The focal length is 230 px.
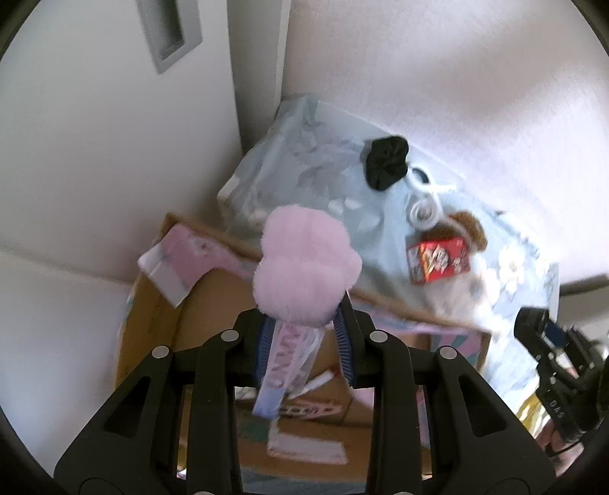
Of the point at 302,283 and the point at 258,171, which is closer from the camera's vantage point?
the point at 302,283

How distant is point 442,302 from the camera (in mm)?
256

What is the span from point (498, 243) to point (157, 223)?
470 millimetres

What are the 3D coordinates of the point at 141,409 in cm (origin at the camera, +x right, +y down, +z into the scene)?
(-5.1, 5.1, 4.7)

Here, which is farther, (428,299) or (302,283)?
(428,299)

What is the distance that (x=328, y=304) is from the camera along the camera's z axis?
4.24 inches

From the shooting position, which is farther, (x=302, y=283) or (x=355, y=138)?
(x=355, y=138)

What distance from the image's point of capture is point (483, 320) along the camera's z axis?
0.256 metres

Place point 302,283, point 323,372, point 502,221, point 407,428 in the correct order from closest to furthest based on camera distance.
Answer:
point 407,428
point 302,283
point 323,372
point 502,221

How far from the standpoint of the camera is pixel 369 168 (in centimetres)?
28.1

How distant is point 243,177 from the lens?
0.253 meters

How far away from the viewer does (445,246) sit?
10.43 inches

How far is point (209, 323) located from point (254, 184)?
0.161 m

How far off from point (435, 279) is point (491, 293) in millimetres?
130

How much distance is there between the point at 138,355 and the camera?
150mm

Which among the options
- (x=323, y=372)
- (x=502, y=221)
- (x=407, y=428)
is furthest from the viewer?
(x=502, y=221)

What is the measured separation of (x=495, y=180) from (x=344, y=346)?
0.382 metres

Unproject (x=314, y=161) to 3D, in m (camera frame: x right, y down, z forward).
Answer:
(0.014, -0.111, 0.286)

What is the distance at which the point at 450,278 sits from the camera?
267 mm

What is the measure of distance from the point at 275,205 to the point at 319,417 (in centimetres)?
24.5

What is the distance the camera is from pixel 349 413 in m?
0.210

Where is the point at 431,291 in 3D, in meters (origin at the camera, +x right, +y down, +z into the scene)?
(0.162, 0.054, 0.259)

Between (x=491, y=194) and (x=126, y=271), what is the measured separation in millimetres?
505
